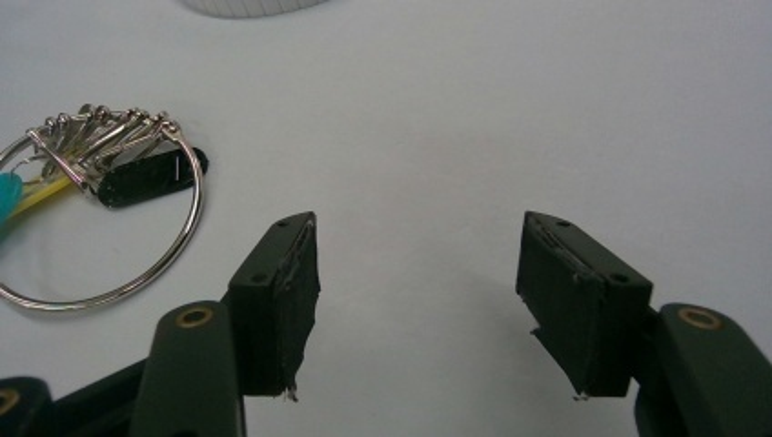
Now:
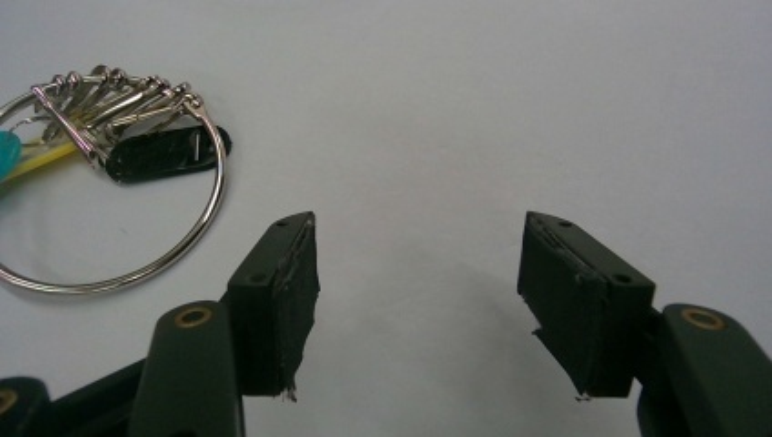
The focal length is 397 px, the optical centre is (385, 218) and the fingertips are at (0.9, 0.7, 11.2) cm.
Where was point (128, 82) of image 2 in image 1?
[111, 117]
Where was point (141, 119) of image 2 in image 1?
[125, 148]
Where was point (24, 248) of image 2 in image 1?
[31, 274]
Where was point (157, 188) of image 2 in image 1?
[144, 209]
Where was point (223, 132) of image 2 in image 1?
[199, 152]
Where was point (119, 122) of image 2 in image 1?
[106, 153]
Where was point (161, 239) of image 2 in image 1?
[148, 253]
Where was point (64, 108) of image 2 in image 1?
[58, 146]
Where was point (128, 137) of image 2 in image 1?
[116, 166]
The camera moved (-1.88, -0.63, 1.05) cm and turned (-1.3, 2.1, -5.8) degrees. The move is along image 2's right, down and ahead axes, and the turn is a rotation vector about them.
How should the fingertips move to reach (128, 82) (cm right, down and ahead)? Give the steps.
Same point in image 1: (111, 117)
Lens distortion: small
With the camera's turn undone = (111, 117) rotated by (1.3, -2.1, 5.8) degrees = (100, 76)
Parallax in x = 100 - 128 = -28 px
Pixels from centre = 100 - 385 = -285 px
Depth = (focal length * move right - pixels from centre * move ahead) / parallax = (397 * (-1.88) - (-285) * 1.05) / (-28) = (-746.36 - (-299.25)) / (-28) = -447.11 / (-28) = 16.0 cm
Right of the camera = (x - centre x) * depth / focal length = (128 - 385) * 16.0 / 397 = -10.4 cm
Down from the camera = (y - centre y) * depth / focal length = (82 - 218) * 16.0 / 397 = -5.5 cm
Offset = (right, down, depth) - fingertips = (-10.4, -5.5, 16.0) - (0.9, 0.7, 11.2) = (-11.3, -6.2, 4.8) cm
If I closed now, would that point be between the fingertips? no
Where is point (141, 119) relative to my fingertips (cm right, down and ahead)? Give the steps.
Same point in image 1: (125, 148)
Lens distortion: small
With the camera's turn undone = (125, 148) rotated by (1.3, -2.1, 5.8) degrees = (112, 109)
Parallax in x = 112 - 141 = -29 px
Pixels from centre = 112 - 385 = -273 px
Depth = (focal length * move right - pixels from centre * move ahead) / parallax = (397 * (-1.88) - (-273) * 1.05) / (-29) = (-746.36 - (-286.65)) / (-29) = -459.71 / (-29) = 15.9 cm
Right of the camera = (x - centre x) * depth / focal length = (141 - 385) * 15.9 / 397 = -9.8 cm
Down from the camera = (y - centre y) * depth / focal length = (119 - 218) * 15.9 / 397 = -4.0 cm
Offset = (right, down, depth) - fingertips = (-9.8, -4.0, 15.9) - (0.9, 0.7, 11.2) = (-10.7, -4.7, 4.7) cm
If I closed now, would that point be between the fingertips? no
